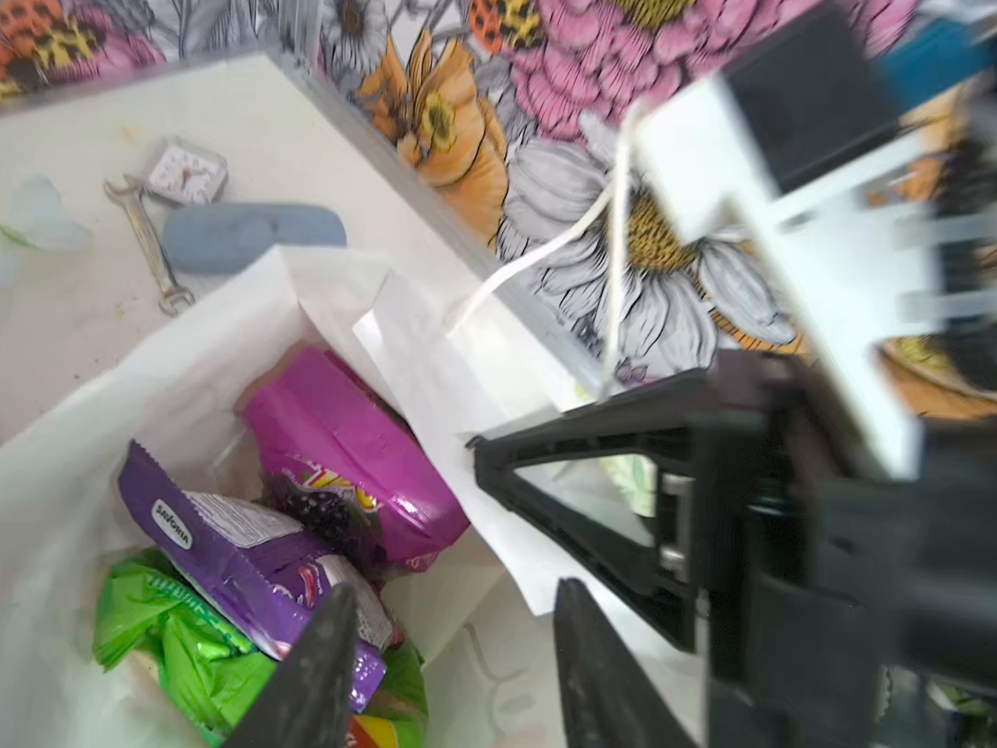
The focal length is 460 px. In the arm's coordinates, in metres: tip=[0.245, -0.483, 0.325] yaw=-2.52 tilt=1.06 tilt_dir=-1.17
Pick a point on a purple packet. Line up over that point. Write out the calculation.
Purple packet: at (243, 556)
Spot straight below the gripper: (305, 644)
Offset right in the image ≈ -0.046 m
Offset up in the image ≈ 0.027 m
Image right, in the arm's axes = (cos(yaw), sin(yaw)) = (cos(-2.52), sin(-2.52)) = (-0.813, -0.582)
Image up, in the arm's axes = (-sin(yaw), cos(yaw)) = (0.582, -0.813)
Move = offset right · image right + offset up · image up = -0.046 · (-0.813, -0.582) + 0.027 · (0.582, -0.813) = (0.053, 0.005) m
Target = tip + move = (0.245, -0.483) + (0.053, 0.005) = (0.298, -0.478) m
Length of the move = √(0.053² + 0.005²) = 0.053 m
Lined up before the move (within 0.02 m)? 0.053 ≥ 0.02, so no
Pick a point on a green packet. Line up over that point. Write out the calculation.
Green packet: at (173, 649)
Spot straight below the gripper: (305, 644)
Offset right in the image ≈ -0.065 m
Offset up in the image ≈ -0.004 m
Image right, in the arm's axes = (cos(yaw), sin(yaw)) = (cos(-2.52), sin(-2.52)) = (-0.813, -0.582)
Image up, in the arm's axes = (-sin(yaw), cos(yaw)) = (0.582, -0.813)
Move = offset right · image right + offset up · image up = -0.065 · (-0.813, -0.582) + (-0.004) · (0.582, -0.813) = (0.051, 0.041) m
Target = tip + move = (0.245, -0.483) + (0.051, 0.041) = (0.296, -0.442) m
Length of the move = √(0.051² + 0.041²) = 0.065 m
Lined up before the move (within 0.02 m)? 0.065 ≥ 0.02, so no
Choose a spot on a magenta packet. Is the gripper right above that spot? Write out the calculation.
Magenta packet: at (343, 449)
Spot straight below the gripper: (305, 644)
Offset right in the image ≈ -0.008 m (measured parallel to the ground, though from here the point appears right of the landing spot)
Offset up in the image ≈ 0.082 m
Image right, in the arm's axes = (cos(yaw), sin(yaw)) = (cos(-2.52), sin(-2.52)) = (-0.813, -0.582)
Image up, in the arm's axes = (-sin(yaw), cos(yaw)) = (0.582, -0.813)
Move = offset right · image right + offset up · image up = -0.008 · (-0.813, -0.582) + 0.082 · (0.582, -0.813) = (0.054, -0.062) m
Target = tip + move = (0.245, -0.483) + (0.054, -0.062) = (0.299, -0.545) m
Length of the move = √(0.054² + (-0.062)²) = 0.082 m
Lined up (within 0.02 m)? 0.082 ≥ 0.02, so no
